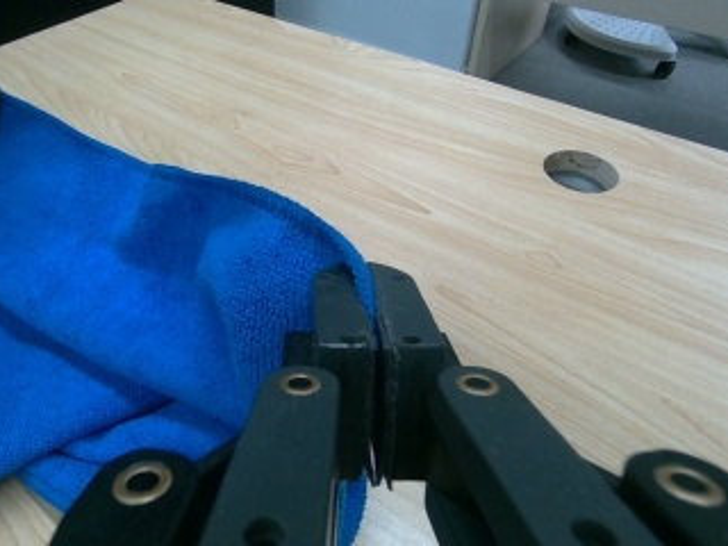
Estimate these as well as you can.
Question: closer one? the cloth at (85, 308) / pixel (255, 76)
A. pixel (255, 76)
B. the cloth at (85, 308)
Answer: B. the cloth at (85, 308)

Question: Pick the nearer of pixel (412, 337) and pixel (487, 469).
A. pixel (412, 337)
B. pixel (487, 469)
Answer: B. pixel (487, 469)

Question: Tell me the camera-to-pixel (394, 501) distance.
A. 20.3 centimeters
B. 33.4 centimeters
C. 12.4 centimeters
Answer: A. 20.3 centimeters

